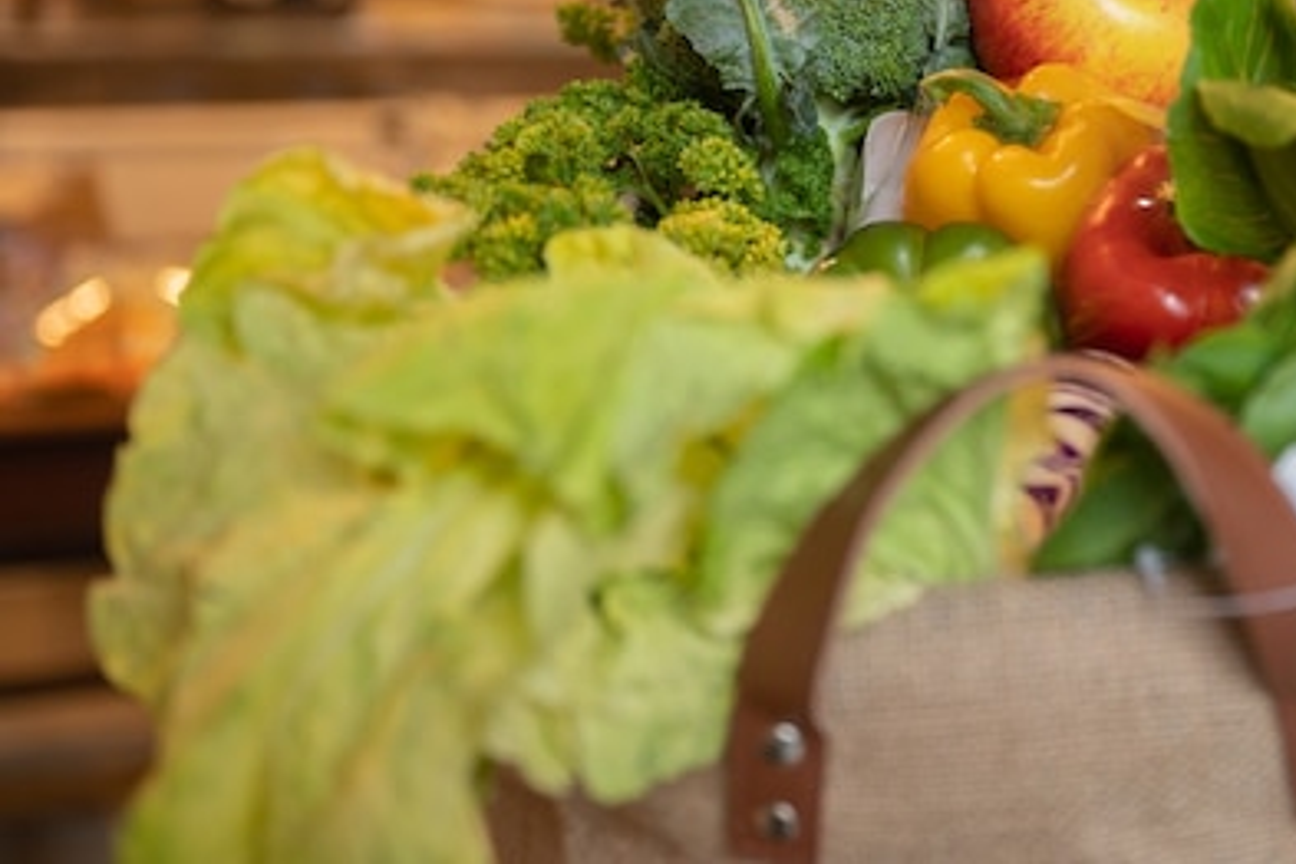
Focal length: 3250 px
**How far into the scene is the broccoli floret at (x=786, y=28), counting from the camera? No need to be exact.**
The camera is 101 centimetres from the broccoli floret at (x=786, y=28).

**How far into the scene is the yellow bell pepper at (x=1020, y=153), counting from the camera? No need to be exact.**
The camera is 97 centimetres from the yellow bell pepper at (x=1020, y=153).

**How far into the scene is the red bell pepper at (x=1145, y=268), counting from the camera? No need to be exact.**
The camera is 89 centimetres from the red bell pepper at (x=1145, y=268).

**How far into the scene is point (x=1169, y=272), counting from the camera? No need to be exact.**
The camera is 89 centimetres from point (x=1169, y=272).

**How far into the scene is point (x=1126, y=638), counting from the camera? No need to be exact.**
The camera is 71 centimetres from point (x=1126, y=638).

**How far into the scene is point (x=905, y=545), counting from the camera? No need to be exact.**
The camera is 72 centimetres from point (x=905, y=545).

